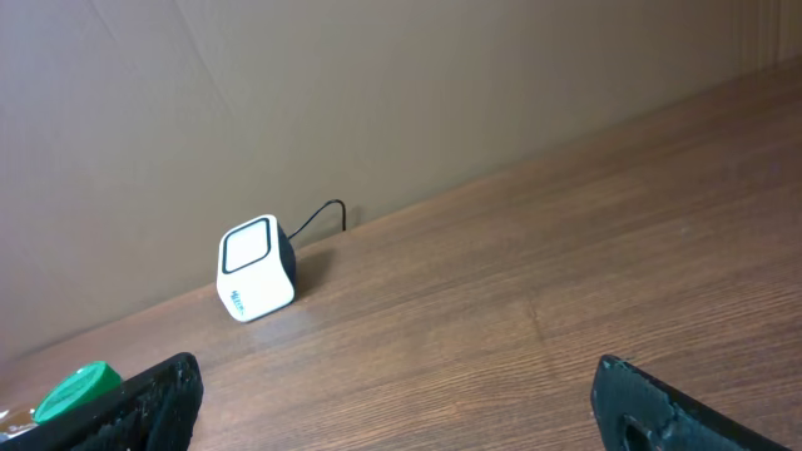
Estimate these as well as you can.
<question>Up or down in the image to point at the green lid?</question>
<answer>Camera frame says down.</answer>
<question>How much reach is still needed along the approach axis to get level with the green lid, in inches?</question>
<answer>8.2 inches or so.</answer>
<question>If the gripper were to line up with the green lid, would it shift left or right?</question>
<answer>I'm going with left.</answer>
